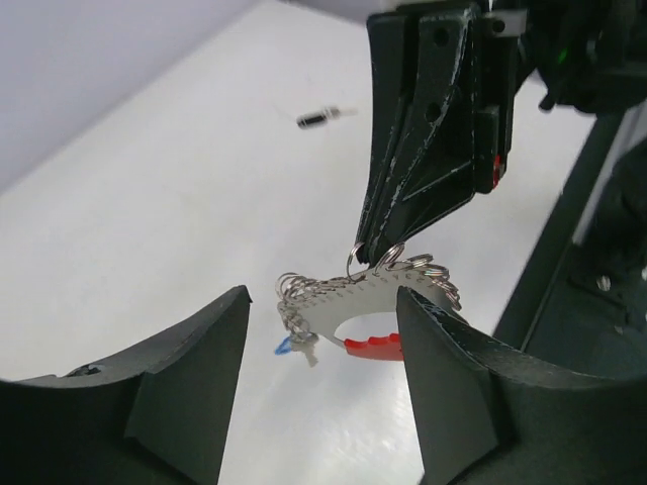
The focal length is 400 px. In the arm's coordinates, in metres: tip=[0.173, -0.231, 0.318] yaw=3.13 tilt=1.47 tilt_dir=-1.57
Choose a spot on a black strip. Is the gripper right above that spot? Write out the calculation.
Black strip: at (522, 312)
Spot straight below the gripper: (344, 429)
Gap right in the picture ≈ 0.211 m
Gap up in the picture ≈ 0.124 m
Picture right, in the arm's axes = (cos(yaw), sin(yaw)) = (cos(3.13), sin(3.13)) = (-1.000, 0.012)
Picture up, in the arm's axes = (-sin(yaw), cos(yaw)) = (-0.012, -1.000)
Move = gap right × picture right + gap up × picture up = 0.211 × (-1.000, 0.012) + 0.124 × (-0.012, -1.000) = (-0.212, -0.121) m
Target = tip + move = (0.173, -0.231) + (-0.212, -0.121) = (-0.039, -0.352) m
Length of the move = √((-0.212)² + (-0.121)²) = 0.244 m
Lined up (within 0.02 m)? 0.244 ≥ 0.02, so no
